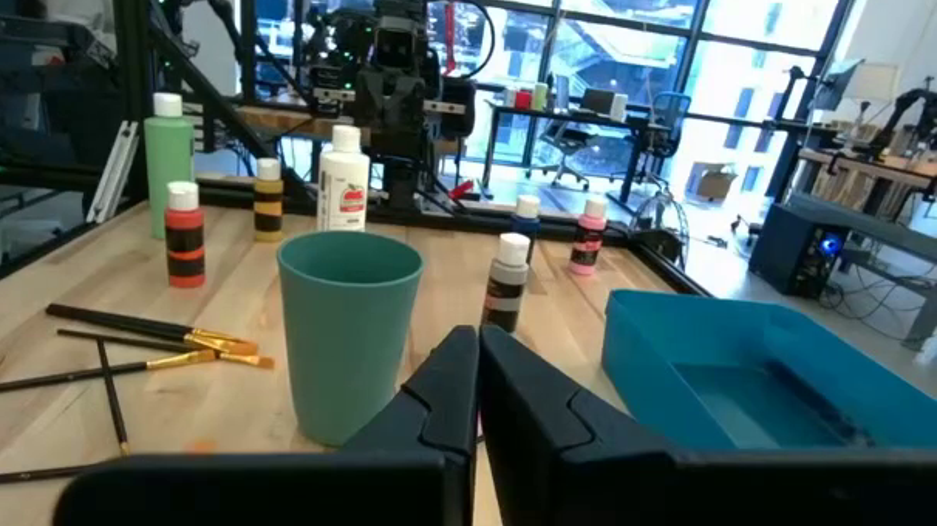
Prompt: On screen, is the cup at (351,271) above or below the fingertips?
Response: above

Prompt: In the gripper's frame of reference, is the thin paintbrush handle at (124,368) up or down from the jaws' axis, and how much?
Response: down by 5.4 inches

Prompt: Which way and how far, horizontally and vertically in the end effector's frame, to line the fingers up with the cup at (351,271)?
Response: left by 2.6 inches, down by 2.4 inches

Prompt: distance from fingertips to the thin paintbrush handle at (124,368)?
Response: around 13.6 inches

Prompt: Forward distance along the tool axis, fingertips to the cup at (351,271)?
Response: around 8.1 inches

